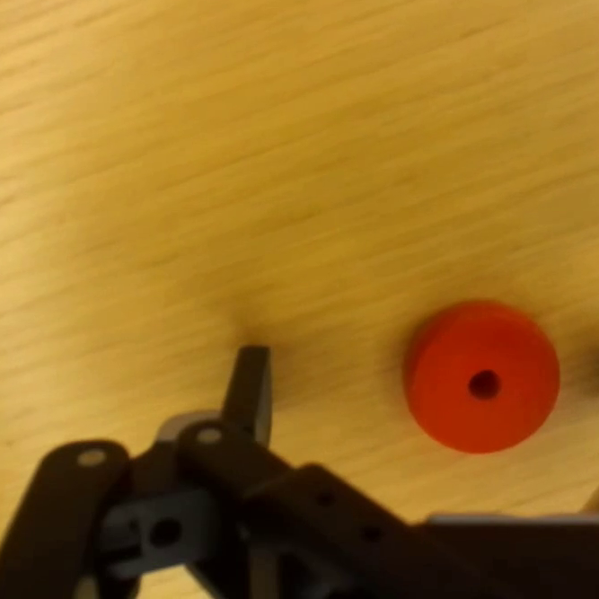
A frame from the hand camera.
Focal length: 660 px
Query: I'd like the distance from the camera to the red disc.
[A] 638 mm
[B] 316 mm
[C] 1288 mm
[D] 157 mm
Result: D
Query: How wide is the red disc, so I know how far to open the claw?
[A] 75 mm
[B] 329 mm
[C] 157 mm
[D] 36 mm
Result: D
